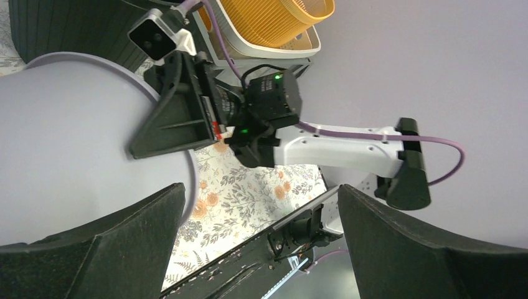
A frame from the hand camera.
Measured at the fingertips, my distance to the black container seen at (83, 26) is 336 mm.
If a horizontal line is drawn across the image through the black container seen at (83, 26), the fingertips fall below it.
